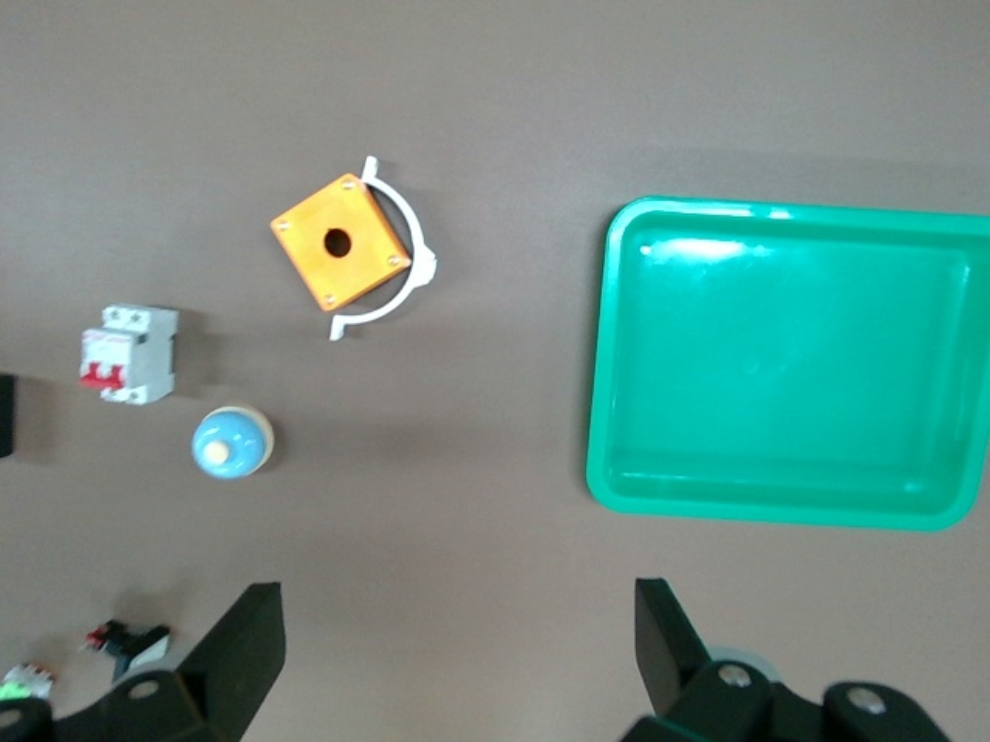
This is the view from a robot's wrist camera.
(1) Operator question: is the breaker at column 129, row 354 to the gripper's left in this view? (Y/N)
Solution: Y
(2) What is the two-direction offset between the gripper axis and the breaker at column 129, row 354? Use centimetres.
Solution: Go 27.2 cm left and 3.9 cm up.
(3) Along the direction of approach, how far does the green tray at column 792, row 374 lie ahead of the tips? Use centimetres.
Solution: Looks like 35.0 cm.
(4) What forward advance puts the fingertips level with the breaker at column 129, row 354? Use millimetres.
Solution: Close to 305 mm.
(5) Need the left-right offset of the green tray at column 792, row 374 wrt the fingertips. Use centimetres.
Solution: Maybe 26.7 cm right.
